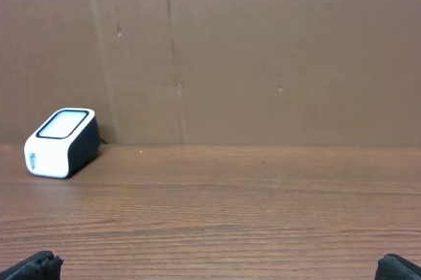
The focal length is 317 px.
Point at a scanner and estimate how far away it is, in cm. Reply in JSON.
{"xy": [61, 142], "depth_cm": 52.7}
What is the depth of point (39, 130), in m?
0.557
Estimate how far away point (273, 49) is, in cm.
56.0
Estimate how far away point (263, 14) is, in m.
0.537
